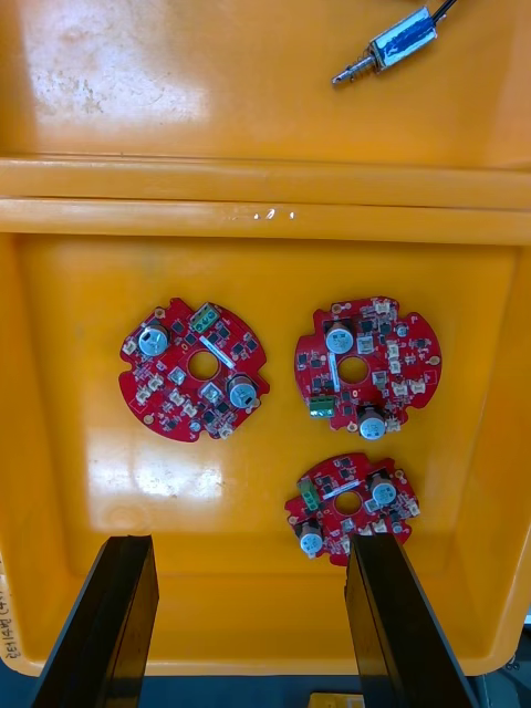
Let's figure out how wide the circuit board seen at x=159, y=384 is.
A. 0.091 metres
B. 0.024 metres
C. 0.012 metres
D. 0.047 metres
A
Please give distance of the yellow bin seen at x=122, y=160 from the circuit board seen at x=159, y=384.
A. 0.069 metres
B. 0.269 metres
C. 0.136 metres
C
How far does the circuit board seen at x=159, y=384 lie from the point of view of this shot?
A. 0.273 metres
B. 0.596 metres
A
